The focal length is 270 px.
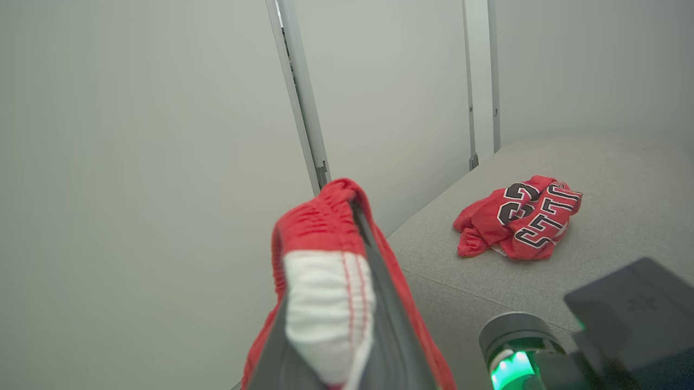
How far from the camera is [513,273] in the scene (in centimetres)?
40.3

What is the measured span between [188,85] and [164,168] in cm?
16.8

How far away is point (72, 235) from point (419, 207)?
1082 millimetres

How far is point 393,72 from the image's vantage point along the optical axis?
94.0 cm

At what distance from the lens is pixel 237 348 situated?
62.4cm

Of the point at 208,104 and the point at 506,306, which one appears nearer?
the point at 506,306

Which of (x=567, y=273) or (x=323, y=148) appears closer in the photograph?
(x=567, y=273)

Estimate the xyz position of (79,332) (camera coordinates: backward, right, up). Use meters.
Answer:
(-0.415, -0.449, -0.246)

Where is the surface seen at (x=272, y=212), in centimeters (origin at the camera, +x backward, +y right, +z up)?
(-66.4, -18.6, -6.4)

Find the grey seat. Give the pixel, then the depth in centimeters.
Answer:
(596, 254), 38.6 centimeters

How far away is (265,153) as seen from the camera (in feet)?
2.081

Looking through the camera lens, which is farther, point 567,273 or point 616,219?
point 616,219

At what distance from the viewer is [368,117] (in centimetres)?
88.0

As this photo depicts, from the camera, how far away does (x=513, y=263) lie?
416mm

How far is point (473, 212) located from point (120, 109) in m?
0.642

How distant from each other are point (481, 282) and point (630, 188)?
1.401 feet

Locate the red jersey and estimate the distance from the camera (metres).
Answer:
[520, 217], 0.426 metres

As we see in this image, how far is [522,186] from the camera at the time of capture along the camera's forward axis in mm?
442

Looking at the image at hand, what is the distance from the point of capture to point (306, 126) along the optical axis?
2.373ft
